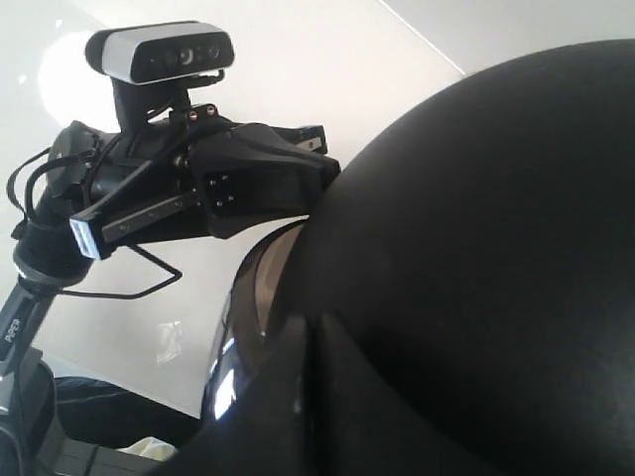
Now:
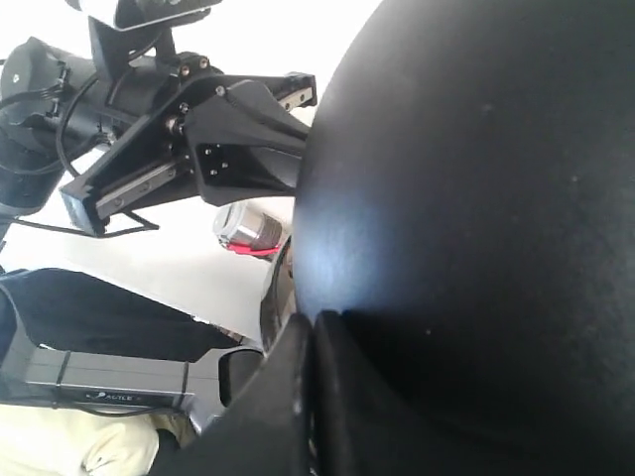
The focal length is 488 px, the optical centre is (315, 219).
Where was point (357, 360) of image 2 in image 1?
on the gripper
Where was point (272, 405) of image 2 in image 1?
on the gripper
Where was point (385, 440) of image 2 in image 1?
on the gripper
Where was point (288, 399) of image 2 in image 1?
on the gripper
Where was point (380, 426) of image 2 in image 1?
on the gripper
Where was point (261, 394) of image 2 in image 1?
on the gripper
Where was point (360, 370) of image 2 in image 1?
on the gripper
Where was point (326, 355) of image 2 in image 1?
on the gripper
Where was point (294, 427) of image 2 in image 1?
on the gripper
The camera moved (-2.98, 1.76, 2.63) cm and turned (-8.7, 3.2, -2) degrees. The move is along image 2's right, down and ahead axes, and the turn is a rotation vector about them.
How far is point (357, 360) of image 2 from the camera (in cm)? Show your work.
Same point in image 1: it moves with the camera, so can't triangulate
Depth by eye: about 9.2 cm
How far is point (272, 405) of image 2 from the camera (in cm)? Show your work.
Same point in image 1: it moves with the camera, so can't triangulate
Depth by eye: about 7.7 cm
